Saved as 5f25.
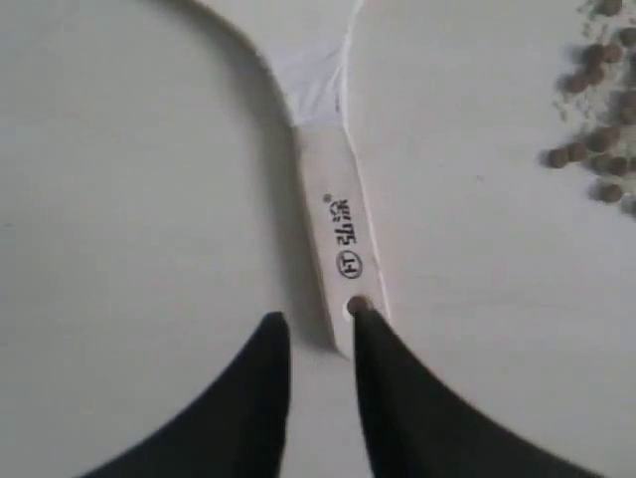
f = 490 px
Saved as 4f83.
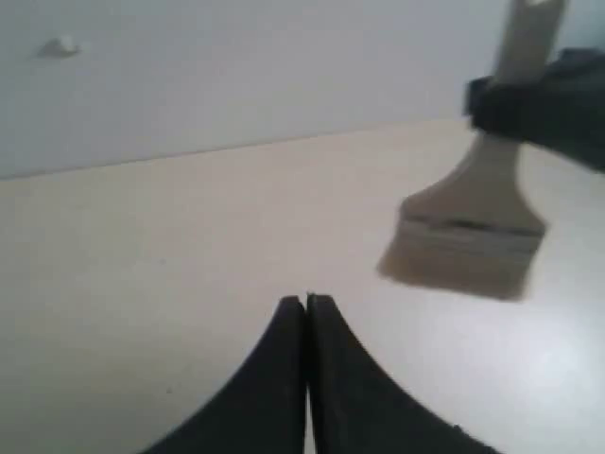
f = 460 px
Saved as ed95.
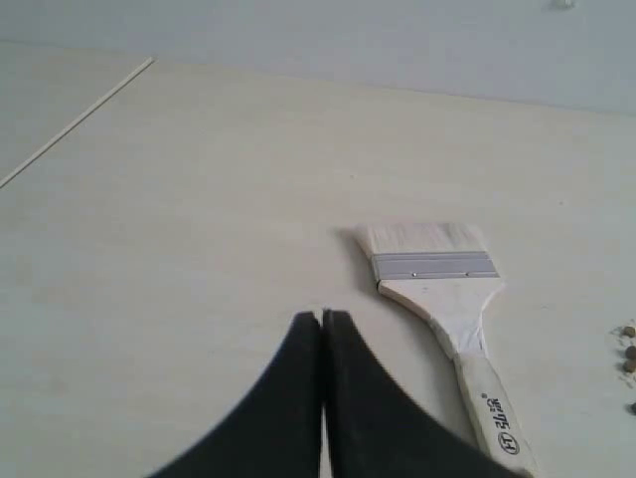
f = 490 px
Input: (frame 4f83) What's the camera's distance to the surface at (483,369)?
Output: Roughly 0.432 metres.
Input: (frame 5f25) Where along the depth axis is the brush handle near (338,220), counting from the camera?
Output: Roughly 0.193 metres.
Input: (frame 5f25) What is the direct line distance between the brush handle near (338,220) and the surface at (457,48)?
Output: Roughly 0.084 metres.
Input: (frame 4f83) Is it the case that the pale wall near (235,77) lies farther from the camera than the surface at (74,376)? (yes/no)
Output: Yes.
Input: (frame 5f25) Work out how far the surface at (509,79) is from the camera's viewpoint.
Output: Roughly 0.201 metres.
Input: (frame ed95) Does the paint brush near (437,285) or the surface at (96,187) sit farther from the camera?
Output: The surface at (96,187).
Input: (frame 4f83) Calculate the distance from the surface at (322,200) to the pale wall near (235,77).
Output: Roughly 0.171 metres.
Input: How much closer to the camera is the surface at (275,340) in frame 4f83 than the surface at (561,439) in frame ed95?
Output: 0.192 metres.
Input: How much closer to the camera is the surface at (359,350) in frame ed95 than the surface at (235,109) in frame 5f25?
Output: 0.100 metres.
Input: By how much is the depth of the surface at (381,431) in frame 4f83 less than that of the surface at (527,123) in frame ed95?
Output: 0.528 metres.
